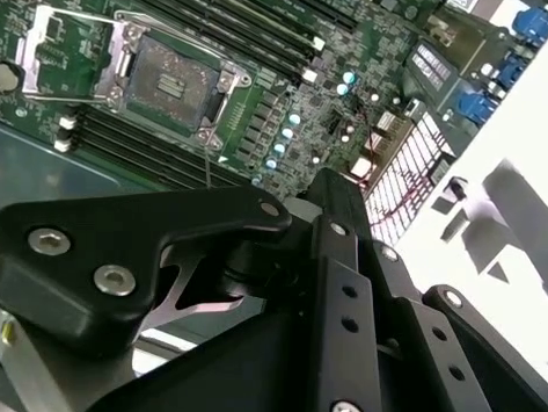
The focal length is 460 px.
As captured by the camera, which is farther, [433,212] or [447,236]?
[447,236]

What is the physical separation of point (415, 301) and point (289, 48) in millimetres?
253

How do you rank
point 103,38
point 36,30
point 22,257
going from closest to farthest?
point 22,257, point 36,30, point 103,38

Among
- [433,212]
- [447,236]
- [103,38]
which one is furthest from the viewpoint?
[447,236]

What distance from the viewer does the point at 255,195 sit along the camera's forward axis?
0.121m

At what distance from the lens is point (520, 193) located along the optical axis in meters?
0.354

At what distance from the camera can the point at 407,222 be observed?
22.7 centimetres

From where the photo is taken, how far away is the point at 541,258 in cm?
29.5

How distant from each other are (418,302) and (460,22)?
199 millimetres

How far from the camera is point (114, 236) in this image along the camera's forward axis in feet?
0.281

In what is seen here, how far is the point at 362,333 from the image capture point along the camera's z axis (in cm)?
8.3

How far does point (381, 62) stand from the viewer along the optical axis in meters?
0.326

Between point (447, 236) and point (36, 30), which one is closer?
point (36, 30)

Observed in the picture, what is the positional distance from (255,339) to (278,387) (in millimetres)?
10

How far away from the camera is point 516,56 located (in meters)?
0.209

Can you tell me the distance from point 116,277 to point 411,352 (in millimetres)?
58

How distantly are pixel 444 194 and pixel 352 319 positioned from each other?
0.461ft

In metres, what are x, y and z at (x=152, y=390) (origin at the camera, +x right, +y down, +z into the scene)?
(-0.017, 0.026, 0.064)

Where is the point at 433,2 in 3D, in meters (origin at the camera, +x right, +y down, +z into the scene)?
(0.106, -0.135, 0.304)

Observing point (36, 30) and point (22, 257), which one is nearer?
point (22, 257)

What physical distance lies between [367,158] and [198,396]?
0.288 meters

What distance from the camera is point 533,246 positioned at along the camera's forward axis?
0.309 metres

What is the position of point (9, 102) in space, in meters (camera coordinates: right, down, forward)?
(-0.204, -0.079, 0.367)
